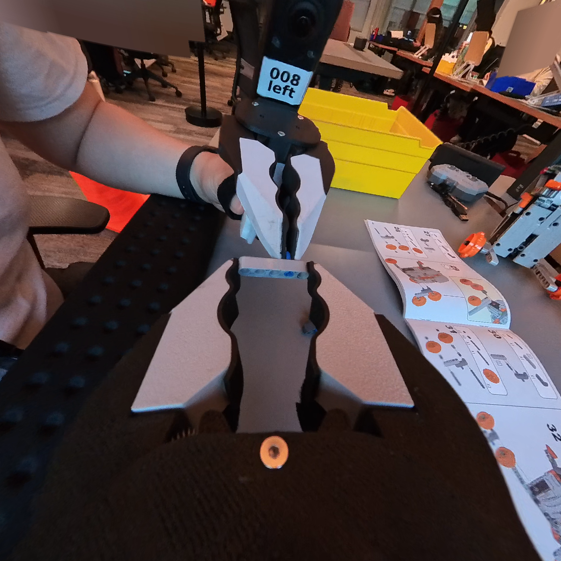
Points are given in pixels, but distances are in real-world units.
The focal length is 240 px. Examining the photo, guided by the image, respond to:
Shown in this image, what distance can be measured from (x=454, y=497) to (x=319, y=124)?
0.414 metres

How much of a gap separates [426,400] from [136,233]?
0.921ft

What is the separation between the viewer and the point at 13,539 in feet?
0.355

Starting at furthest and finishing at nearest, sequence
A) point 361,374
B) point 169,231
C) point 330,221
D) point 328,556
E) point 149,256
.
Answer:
point 330,221
point 169,231
point 149,256
point 361,374
point 328,556

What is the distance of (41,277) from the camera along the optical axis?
247 millimetres

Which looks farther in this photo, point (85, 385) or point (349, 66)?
point (349, 66)

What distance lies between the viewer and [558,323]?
292 mm

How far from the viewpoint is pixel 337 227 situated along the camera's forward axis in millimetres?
358

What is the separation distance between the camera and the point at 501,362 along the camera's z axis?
0.234 m

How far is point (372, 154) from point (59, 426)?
0.467 meters

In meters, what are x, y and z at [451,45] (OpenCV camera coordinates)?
(2.464, -3.387, 3.569)

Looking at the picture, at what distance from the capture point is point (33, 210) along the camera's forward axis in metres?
0.400

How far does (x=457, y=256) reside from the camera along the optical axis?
0.353 meters

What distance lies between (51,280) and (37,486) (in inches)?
9.82

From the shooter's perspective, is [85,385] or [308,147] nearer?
[85,385]

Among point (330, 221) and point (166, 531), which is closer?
point (166, 531)

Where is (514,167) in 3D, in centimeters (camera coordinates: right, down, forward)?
(228.0, -109.9, 240.4)

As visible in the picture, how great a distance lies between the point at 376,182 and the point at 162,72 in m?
4.611

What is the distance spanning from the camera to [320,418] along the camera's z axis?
0.182 meters

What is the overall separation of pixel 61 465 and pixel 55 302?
316mm

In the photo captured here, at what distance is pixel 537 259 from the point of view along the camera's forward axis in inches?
13.30

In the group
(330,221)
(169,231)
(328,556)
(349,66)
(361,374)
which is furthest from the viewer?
(349,66)

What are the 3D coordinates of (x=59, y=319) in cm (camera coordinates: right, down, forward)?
(-16.5, 2.9, 18.0)
